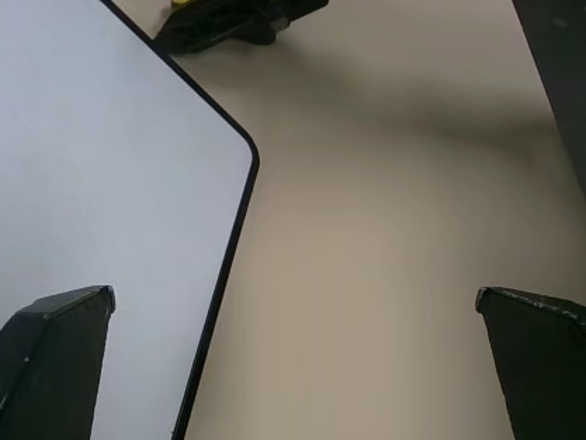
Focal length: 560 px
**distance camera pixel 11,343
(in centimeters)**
~6.7 cm.

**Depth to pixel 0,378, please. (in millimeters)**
~61 mm.

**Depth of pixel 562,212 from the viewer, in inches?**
~13.2 in.

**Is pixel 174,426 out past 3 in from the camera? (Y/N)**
Y.

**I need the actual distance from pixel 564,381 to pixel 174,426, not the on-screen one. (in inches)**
~5.1 in.

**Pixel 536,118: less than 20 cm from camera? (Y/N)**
N.

